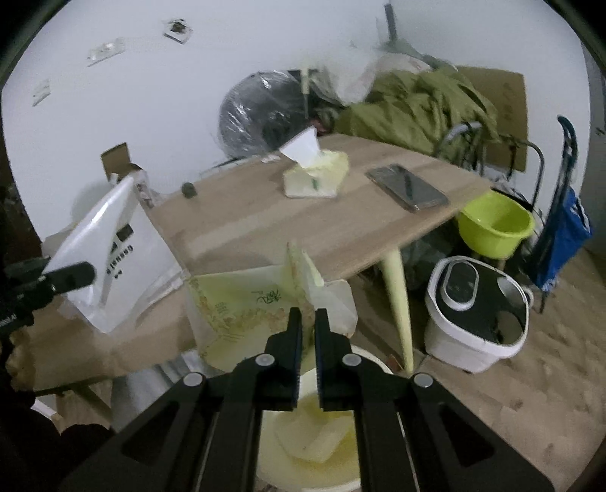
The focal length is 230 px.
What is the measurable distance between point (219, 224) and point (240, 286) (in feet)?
0.887

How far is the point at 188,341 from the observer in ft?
0.714

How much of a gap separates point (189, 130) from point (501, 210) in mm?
1528

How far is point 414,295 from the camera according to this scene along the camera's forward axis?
1.026 m

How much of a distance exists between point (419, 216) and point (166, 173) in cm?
97.4

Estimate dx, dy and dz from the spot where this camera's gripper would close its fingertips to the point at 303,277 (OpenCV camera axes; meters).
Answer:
(-0.003, -0.021, 0.014)

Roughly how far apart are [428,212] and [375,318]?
0.820 meters

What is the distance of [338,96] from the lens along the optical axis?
2.561 feet

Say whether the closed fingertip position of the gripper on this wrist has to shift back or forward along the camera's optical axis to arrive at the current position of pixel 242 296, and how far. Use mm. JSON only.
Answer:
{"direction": "forward", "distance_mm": 40}

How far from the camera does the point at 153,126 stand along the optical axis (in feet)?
2.256

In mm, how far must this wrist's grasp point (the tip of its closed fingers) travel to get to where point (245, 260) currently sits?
197

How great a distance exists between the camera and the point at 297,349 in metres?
0.088

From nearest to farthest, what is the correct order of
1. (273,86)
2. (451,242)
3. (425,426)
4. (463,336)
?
(425,426)
(463,336)
(273,86)
(451,242)

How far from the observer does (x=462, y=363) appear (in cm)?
65.9

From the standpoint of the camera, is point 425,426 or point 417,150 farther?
point 417,150

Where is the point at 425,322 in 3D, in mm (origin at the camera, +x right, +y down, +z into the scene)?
(538, 319, 910)

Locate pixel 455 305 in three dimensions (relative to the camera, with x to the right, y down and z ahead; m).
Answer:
(0.454, 0.162, 0.587)

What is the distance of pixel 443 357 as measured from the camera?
28.22 inches

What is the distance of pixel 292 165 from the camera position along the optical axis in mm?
573

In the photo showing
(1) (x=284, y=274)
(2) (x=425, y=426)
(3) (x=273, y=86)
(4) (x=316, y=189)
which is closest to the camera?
(2) (x=425, y=426)

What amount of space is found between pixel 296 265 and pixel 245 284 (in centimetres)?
4.5

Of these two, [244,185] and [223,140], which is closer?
[244,185]

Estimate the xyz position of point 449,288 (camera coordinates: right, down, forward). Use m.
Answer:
(0.457, 0.118, 0.630)

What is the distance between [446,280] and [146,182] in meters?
0.980

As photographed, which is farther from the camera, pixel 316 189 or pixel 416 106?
pixel 416 106

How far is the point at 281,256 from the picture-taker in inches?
11.70

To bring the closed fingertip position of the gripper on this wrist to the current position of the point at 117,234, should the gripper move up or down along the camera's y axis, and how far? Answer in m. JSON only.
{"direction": "up", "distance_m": 0.050}
